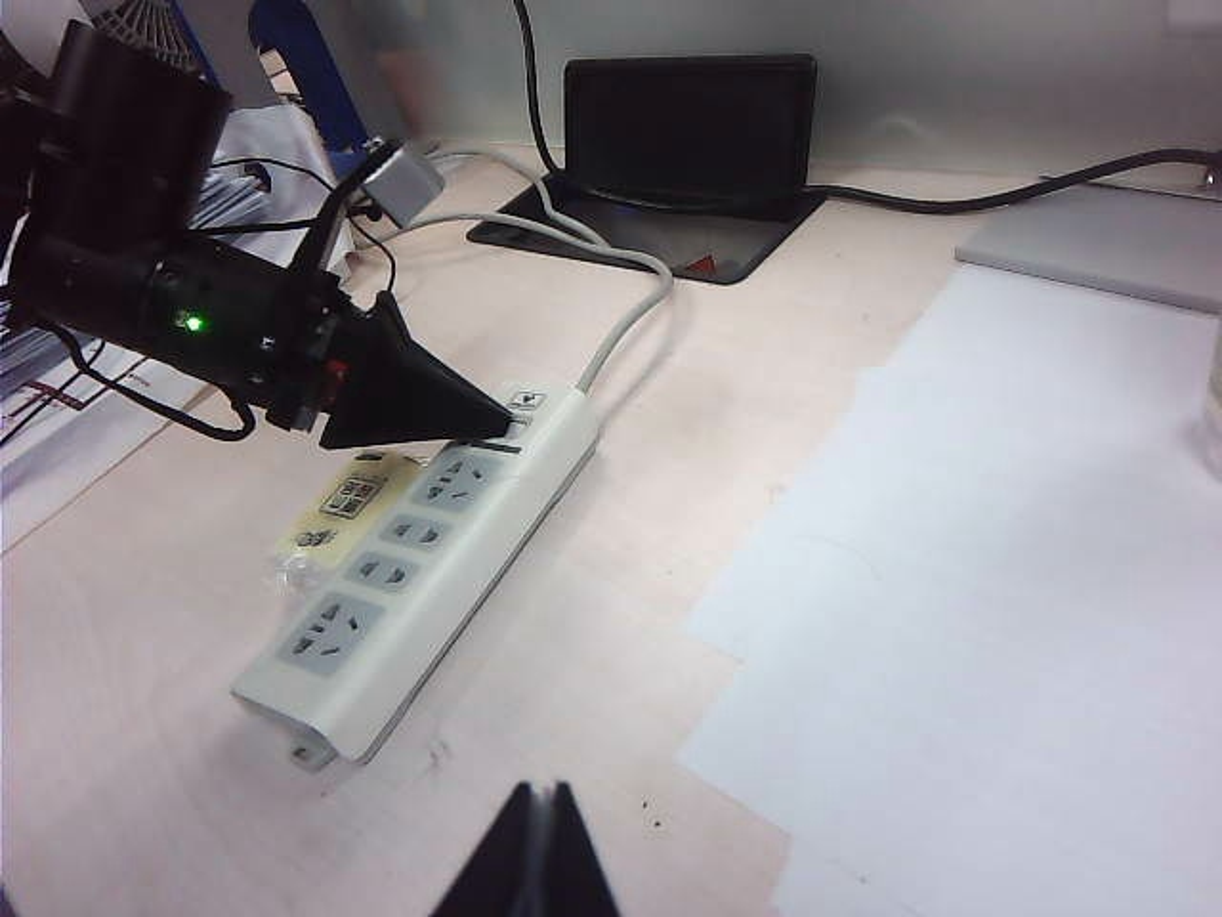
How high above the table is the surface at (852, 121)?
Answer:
Relative to the table, the height of the surface at (852, 121) is 1.2 inches.
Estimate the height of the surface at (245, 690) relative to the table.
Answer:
Relative to the table, the height of the surface at (245, 690) is 1.4 inches.
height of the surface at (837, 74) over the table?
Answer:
The surface at (837, 74) is 2.4 inches above the table.
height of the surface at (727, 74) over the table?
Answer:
Measured up from the table, the surface at (727, 74) is at 2.8 inches.
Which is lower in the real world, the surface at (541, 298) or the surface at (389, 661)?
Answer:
Of the surface at (541, 298) and the surface at (389, 661), the surface at (541, 298) is lower.
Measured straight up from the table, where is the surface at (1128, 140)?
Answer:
Measured up from the table, the surface at (1128, 140) is at 0.9 inches.
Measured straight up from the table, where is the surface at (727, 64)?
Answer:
Measured up from the table, the surface at (727, 64) is at 3.0 inches.
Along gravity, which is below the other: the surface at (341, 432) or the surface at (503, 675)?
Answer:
The one that's lower is the surface at (503, 675).
